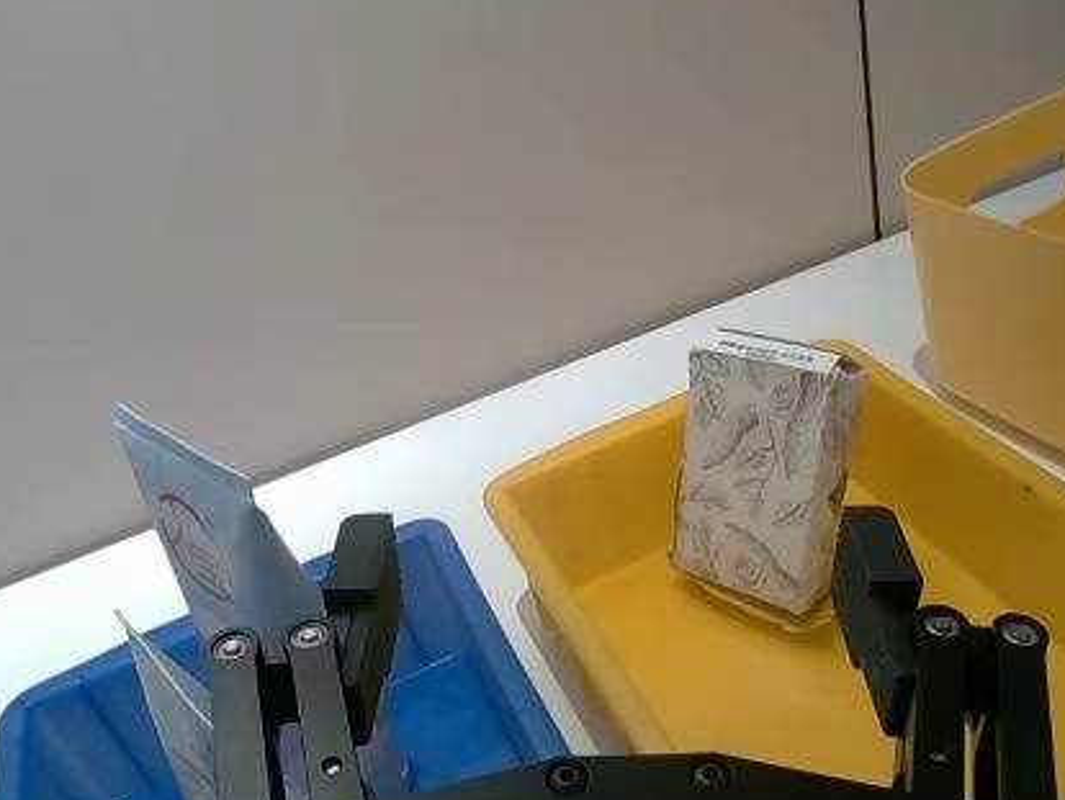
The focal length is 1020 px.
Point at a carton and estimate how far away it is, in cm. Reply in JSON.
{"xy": [770, 482], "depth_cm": 39.8}
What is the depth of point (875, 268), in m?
0.68
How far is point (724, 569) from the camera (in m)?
0.42
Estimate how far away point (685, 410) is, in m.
0.45
